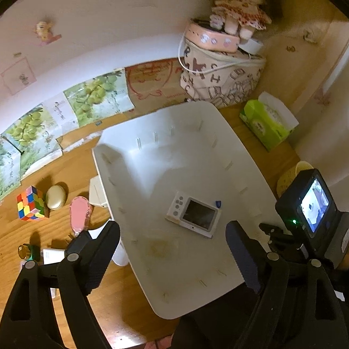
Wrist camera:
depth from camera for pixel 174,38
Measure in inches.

It's roughly 12.2 in from the lens.

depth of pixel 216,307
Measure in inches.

8.9 in from the camera.

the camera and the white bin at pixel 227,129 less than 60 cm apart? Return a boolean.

true

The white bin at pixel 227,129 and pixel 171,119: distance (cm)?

About 11.2 cm, straight-line.

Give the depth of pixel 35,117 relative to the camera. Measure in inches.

Around 11.3 in.

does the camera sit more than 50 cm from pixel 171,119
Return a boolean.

false

